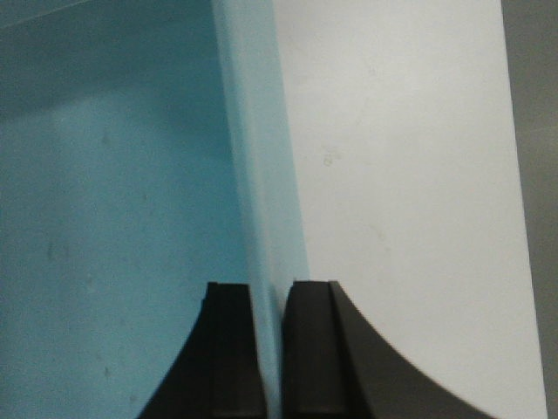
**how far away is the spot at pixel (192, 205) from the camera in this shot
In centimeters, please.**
23.0 centimeters.

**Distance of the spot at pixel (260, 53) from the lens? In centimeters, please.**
19.3 centimeters.

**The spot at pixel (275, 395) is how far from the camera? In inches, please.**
3.1 inches.

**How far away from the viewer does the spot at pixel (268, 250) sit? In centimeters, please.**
12.8 centimeters.

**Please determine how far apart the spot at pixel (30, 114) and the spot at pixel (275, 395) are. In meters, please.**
0.219 meters.

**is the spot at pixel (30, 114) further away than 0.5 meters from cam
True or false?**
False.

